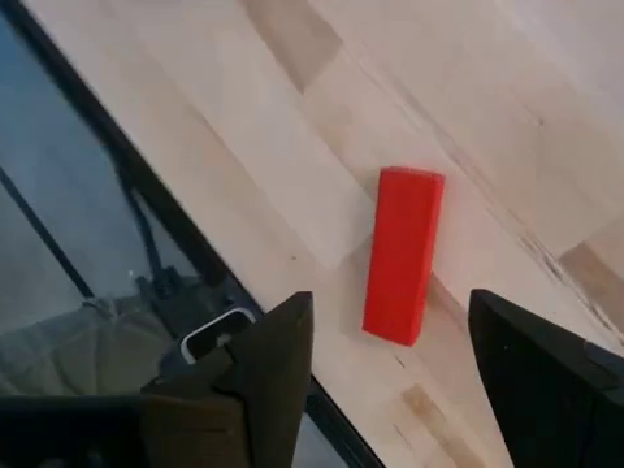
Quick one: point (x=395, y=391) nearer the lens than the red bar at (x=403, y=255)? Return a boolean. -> false
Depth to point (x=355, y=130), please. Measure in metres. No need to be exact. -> 0.19m
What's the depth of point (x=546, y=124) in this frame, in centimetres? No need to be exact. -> 15cm
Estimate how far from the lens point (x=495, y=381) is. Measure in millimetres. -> 86mm
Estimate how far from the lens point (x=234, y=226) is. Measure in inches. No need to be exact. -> 9in
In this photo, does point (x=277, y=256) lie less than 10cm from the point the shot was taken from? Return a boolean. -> false
